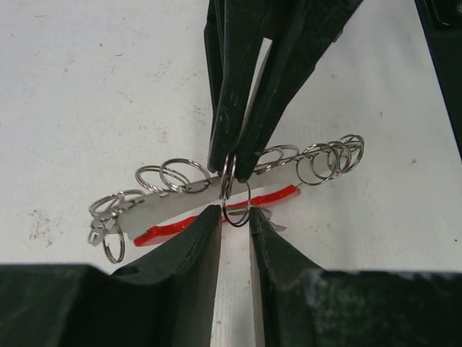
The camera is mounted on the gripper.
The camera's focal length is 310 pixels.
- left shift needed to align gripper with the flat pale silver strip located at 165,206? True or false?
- true
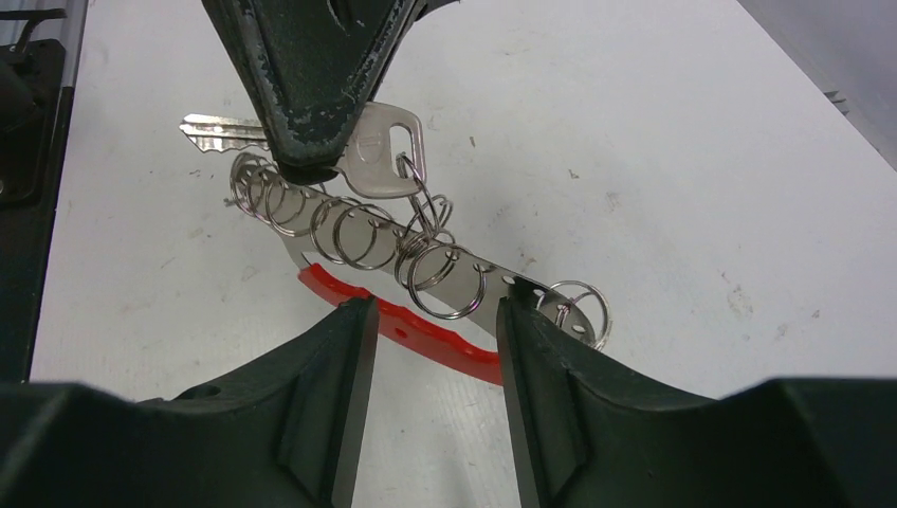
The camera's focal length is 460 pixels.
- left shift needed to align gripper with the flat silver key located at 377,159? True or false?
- true
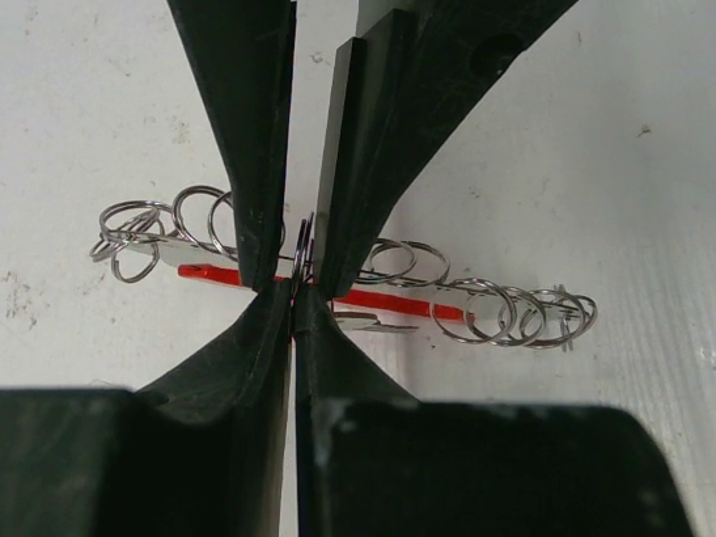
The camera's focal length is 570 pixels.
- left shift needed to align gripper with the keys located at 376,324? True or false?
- false
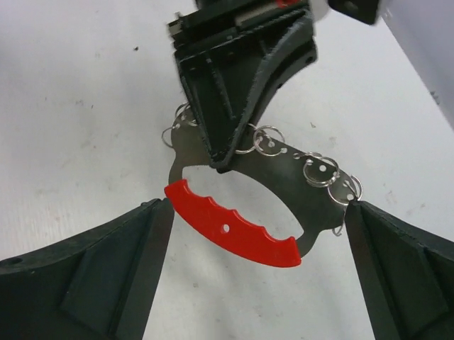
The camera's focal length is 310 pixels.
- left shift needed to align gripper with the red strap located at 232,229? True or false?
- true
